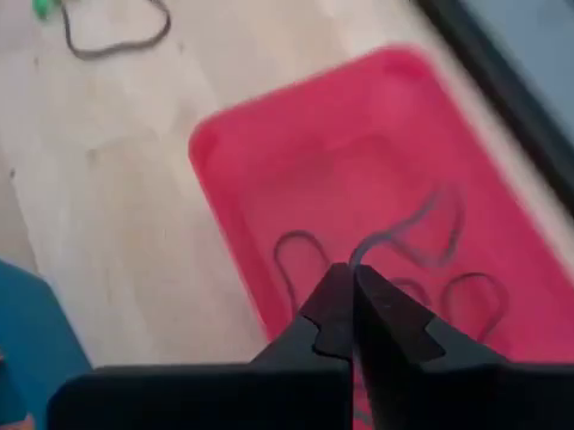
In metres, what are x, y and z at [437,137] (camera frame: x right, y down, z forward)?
(0.081, -0.042, 0.204)

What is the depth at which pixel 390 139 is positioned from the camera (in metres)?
0.24

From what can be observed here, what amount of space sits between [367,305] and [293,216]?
15.4 centimetres

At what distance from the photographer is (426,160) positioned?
0.22m

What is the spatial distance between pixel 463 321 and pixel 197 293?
151 mm

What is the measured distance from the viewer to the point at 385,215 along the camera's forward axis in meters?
0.23

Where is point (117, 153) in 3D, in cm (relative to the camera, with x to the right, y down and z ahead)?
(-10.8, -4.0, 25.7)

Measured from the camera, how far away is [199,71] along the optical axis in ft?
0.90

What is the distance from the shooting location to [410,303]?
0.264ft

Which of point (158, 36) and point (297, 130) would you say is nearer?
point (297, 130)

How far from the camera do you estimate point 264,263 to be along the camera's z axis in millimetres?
227

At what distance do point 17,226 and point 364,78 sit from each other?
0.728 feet

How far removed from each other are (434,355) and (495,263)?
0.16 meters

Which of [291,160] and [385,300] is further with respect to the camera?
[291,160]

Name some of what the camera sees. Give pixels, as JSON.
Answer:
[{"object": "dark rubber band", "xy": [404, 233]}]

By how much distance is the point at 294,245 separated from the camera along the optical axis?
9.04 inches

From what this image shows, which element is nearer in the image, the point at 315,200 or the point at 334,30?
the point at 315,200

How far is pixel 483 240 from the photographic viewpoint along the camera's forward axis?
198mm
